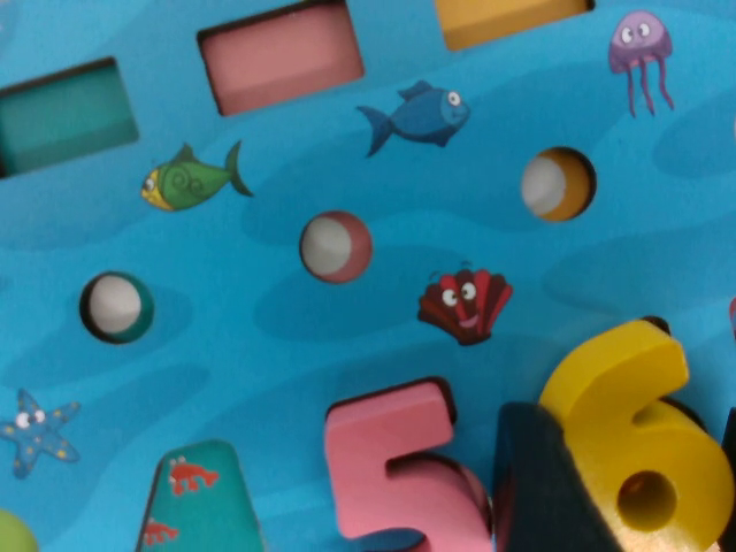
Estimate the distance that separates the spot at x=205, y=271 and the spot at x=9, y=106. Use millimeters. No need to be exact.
around 41 millimetres
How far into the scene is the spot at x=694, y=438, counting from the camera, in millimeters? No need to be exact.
around 109 millimetres
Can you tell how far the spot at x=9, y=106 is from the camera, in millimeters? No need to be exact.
around 114 millimetres
